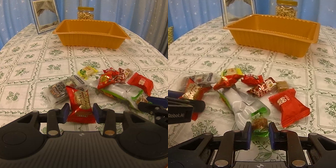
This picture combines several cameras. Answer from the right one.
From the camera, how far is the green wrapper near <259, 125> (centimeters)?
13.5 cm
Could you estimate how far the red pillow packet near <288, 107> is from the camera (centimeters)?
17.6 cm
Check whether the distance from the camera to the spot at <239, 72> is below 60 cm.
Yes
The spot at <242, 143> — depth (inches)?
3.3 in
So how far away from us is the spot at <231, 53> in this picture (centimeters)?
36.8 cm
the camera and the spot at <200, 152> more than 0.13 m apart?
No
